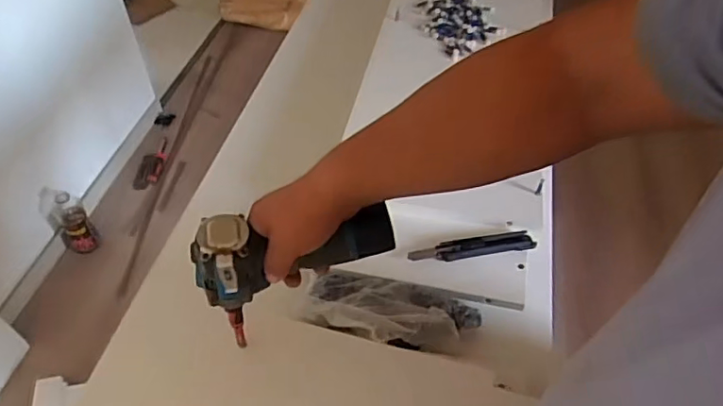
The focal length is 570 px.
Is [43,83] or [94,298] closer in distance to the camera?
[94,298]

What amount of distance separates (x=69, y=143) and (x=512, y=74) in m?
2.089

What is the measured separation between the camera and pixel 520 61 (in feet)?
1.389

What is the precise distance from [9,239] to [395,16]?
1.360m

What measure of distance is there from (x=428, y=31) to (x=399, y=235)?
58.3 cm

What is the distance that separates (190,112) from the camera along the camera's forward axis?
91.72 inches

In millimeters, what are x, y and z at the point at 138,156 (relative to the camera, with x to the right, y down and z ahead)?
(-883, -185, 2236)

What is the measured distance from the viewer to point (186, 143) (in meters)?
2.238

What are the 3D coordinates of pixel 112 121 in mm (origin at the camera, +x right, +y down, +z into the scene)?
(-999, -328, 2271)

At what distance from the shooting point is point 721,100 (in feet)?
1.097

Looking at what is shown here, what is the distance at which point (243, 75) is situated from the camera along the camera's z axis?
2.609 m

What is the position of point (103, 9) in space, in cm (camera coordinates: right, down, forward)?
(-101.9, -76.2, 223.3)

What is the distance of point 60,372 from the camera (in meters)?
1.714

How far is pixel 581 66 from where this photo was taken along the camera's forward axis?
0.402 m

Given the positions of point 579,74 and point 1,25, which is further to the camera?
point 1,25

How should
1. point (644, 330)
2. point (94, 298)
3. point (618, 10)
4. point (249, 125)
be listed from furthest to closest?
1. point (94, 298)
2. point (249, 125)
3. point (618, 10)
4. point (644, 330)

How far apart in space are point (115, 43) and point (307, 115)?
128.9 cm

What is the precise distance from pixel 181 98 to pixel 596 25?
7.289 ft

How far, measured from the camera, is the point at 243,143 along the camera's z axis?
1.298 metres

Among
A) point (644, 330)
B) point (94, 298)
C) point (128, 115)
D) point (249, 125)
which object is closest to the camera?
point (644, 330)

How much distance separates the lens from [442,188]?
48.9 cm

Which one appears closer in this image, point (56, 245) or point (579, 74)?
point (579, 74)

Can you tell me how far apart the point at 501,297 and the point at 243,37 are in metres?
2.287
